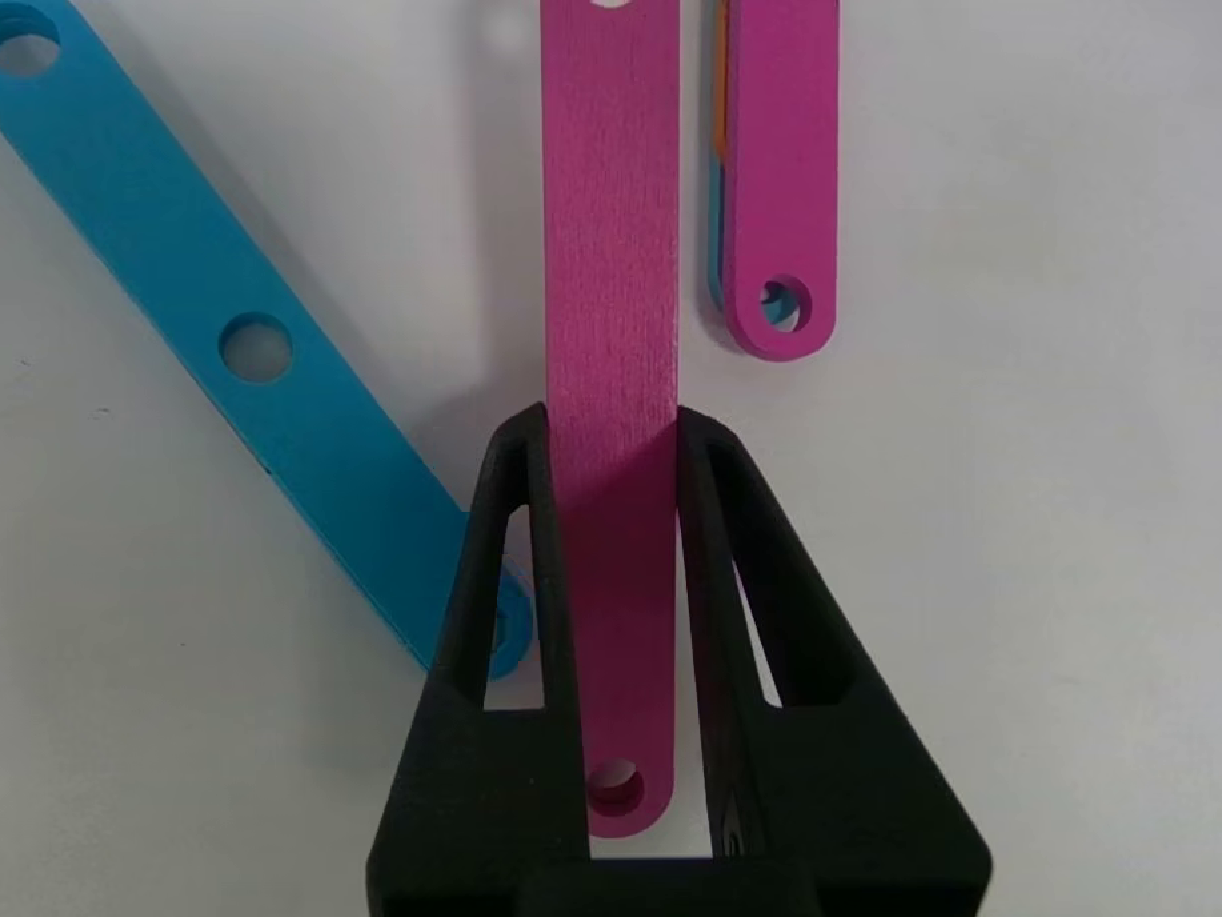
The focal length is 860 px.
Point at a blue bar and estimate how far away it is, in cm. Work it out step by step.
Position in the image: (216, 335)
Endpoints: (170, 348), (274, 268)
Apparent span = √((274 - 170)² + (348 - 268)²) = 131 px
Real span ≈ 1.8 cm
Depth = focal length × real span / apparent span = 860 × 1.8 / 131 = 11.8 cm
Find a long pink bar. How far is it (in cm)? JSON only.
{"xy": [612, 201], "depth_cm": 11.0}
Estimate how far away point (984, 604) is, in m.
0.160
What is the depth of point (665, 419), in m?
0.117
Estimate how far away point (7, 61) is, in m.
0.120
